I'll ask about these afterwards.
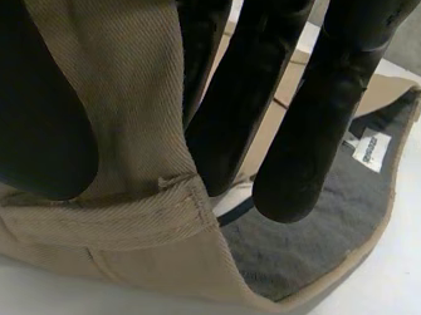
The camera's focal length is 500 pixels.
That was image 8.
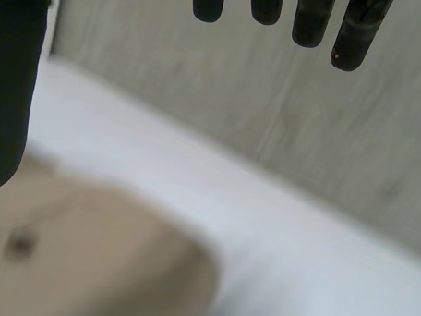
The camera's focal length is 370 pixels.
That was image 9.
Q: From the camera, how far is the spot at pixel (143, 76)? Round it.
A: 74 centimetres
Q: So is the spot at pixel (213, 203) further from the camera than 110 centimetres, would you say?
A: no
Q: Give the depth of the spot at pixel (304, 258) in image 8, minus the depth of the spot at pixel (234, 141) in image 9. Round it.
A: -46 centimetres
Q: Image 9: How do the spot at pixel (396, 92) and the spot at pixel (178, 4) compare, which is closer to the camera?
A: the spot at pixel (396, 92)
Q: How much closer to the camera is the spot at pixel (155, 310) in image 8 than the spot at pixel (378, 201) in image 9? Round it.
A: 41 centimetres
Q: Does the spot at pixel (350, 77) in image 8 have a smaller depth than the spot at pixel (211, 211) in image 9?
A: yes
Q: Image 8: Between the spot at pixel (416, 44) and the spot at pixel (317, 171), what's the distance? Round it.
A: 59 centimetres
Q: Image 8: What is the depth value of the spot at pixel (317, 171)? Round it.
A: 12 centimetres
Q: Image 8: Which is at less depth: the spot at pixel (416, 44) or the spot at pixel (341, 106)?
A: the spot at pixel (341, 106)
